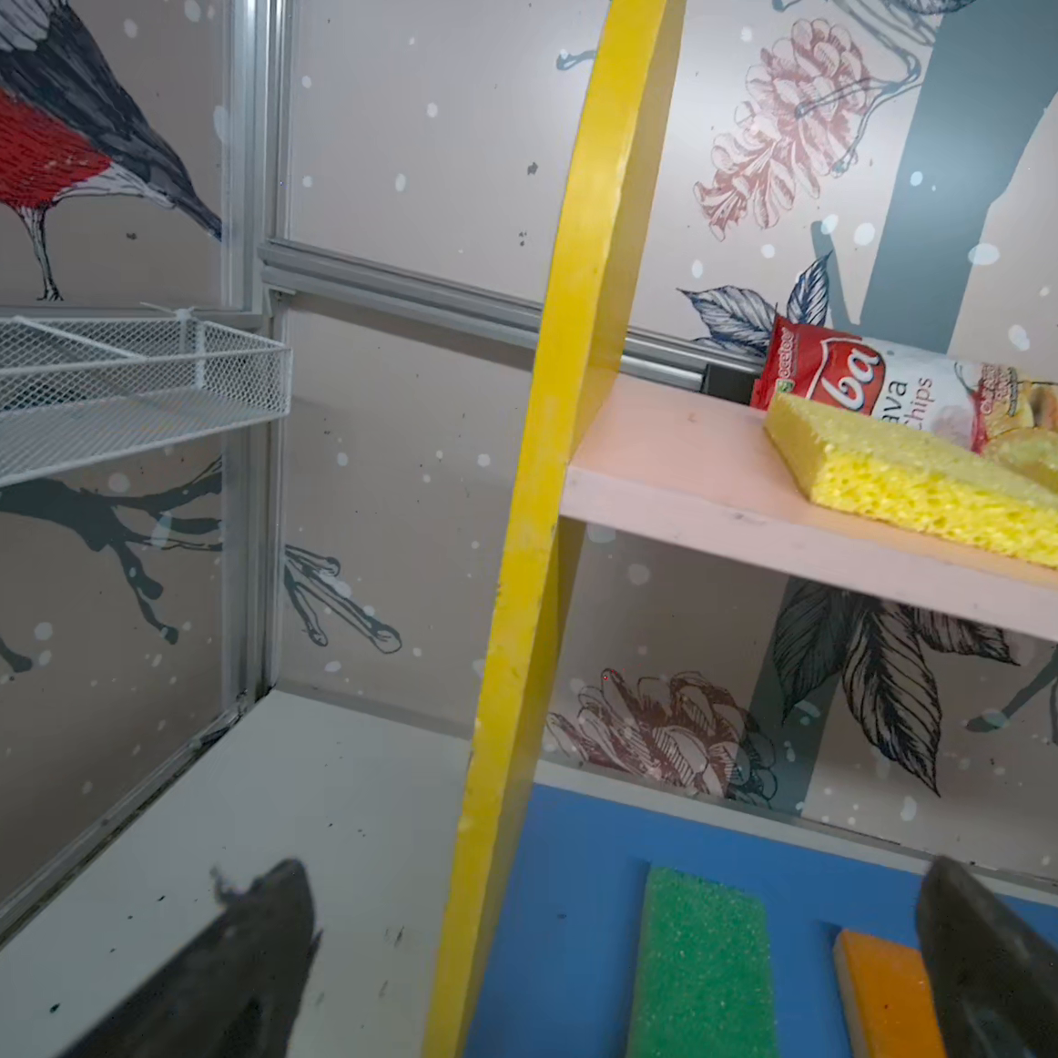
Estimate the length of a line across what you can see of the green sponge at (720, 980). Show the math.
Real size ≈ 7.1 cm
Opposite edges: (635, 980), (772, 980)
Size in the image = 772 − 635 = 137 px
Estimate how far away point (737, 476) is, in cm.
18.2
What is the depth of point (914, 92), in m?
0.505
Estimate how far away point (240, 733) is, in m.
0.603
